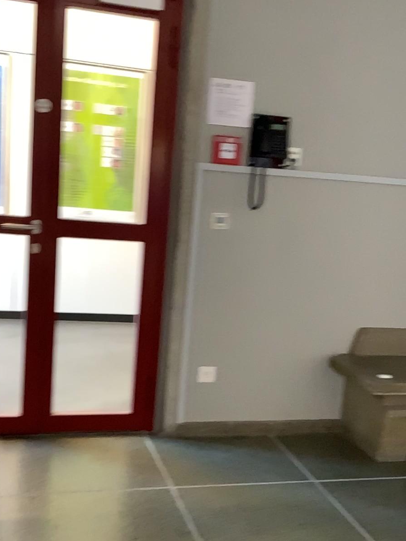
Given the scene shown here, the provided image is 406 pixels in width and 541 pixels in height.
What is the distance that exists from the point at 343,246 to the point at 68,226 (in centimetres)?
145

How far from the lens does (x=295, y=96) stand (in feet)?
12.2

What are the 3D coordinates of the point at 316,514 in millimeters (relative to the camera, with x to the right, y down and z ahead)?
(481, 1031, 2990)

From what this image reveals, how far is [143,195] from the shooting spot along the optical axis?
360 cm

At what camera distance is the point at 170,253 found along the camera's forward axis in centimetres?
366

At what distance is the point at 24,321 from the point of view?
3499 millimetres

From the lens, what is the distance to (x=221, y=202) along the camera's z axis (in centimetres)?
368

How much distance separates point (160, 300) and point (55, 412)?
789 mm

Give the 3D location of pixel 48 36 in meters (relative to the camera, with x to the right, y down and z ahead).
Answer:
(-0.70, -1.06, 3.38)

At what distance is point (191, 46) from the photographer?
3547 millimetres

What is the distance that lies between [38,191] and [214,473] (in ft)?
5.16

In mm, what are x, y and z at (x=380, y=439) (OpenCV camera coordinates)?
(886, 841, 3535)

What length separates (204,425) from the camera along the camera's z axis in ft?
12.6

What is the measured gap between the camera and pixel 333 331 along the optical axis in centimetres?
396

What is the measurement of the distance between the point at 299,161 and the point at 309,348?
101 cm

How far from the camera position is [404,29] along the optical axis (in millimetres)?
3787

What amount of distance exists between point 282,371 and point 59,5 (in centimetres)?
213
